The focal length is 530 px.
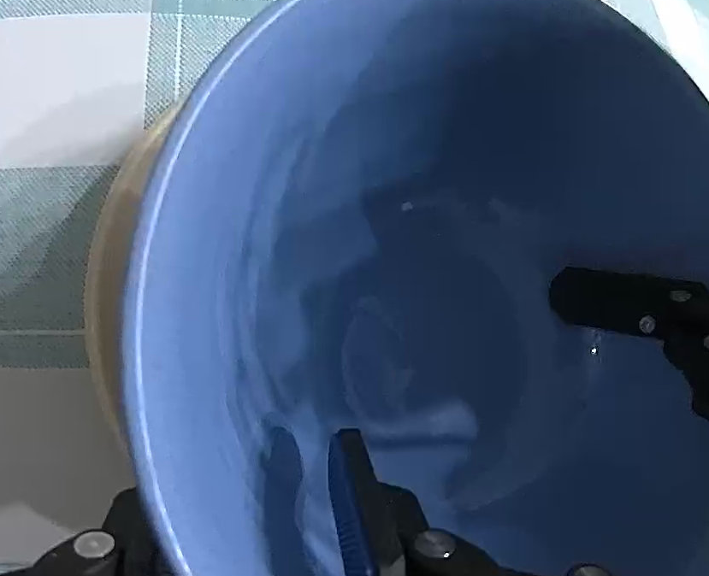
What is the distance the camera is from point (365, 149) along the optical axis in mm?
129

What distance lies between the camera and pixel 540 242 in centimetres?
15.7

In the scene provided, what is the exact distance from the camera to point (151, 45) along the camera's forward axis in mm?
187

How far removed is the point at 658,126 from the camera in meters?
0.118

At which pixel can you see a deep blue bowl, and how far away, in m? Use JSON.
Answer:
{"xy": [442, 254], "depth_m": 0.155}

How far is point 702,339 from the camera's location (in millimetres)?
116

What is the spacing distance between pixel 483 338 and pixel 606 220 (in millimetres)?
53

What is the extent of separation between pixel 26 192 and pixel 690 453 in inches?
9.56

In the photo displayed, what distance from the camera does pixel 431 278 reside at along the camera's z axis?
15.4cm

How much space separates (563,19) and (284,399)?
0.114m

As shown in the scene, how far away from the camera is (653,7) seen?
338 mm

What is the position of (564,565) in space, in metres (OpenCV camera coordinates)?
(0.063, 0.077, 0.127)

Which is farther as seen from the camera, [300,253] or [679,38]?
[679,38]

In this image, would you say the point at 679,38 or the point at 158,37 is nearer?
the point at 158,37

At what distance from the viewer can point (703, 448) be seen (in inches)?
5.15

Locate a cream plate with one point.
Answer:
[110,286]

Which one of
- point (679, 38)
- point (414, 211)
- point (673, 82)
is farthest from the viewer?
point (679, 38)

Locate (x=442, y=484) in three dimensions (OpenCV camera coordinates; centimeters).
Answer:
(2.7, 5.7, 14.5)

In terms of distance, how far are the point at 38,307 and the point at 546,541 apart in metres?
0.185
